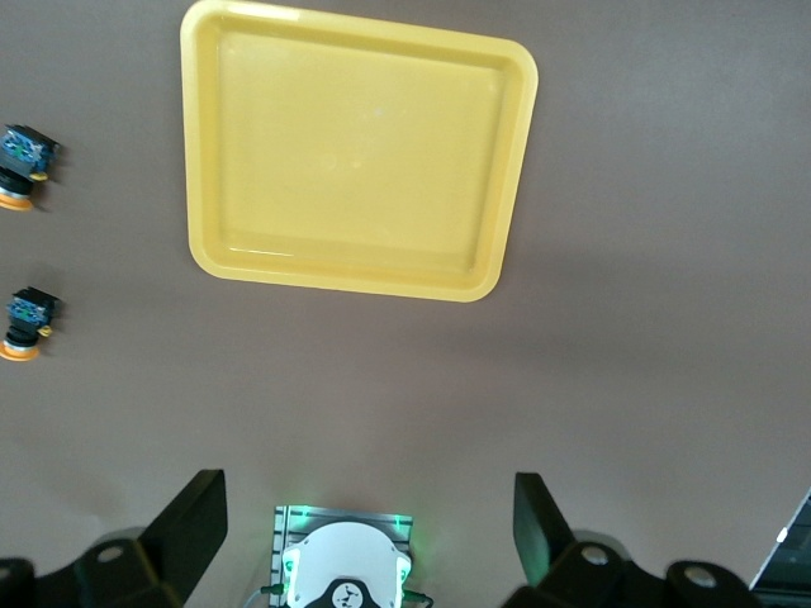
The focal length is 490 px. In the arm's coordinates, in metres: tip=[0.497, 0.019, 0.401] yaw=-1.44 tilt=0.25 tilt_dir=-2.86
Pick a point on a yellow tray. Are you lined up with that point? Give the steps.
Yellow tray: pixel (356, 145)
Spot straight below the gripper: (380, 230)
Gap right in the picture ≈ -0.022 m
Gap up in the picture ≈ 0.091 m
Picture right, in the arm's axes = (cos(yaw), sin(yaw)) = (cos(-1.44), sin(-1.44)) = (0.130, -0.991)
Picture up, in the arm's axes = (-sin(yaw), cos(yaw)) = (0.991, 0.130)
Move = gap right · picture right + gap up · picture up = -0.022 · (0.130, -0.991) + 0.091 · (0.991, 0.130) = (0.087, 0.034) m
Goal = tip + move = (0.497, 0.019) + (0.087, 0.034) = (0.584, 0.053) m
Length of the move = √(0.087² + 0.034²) = 0.093 m
Lined up (within 0.02 m)? 0.093 ≥ 0.02, so no
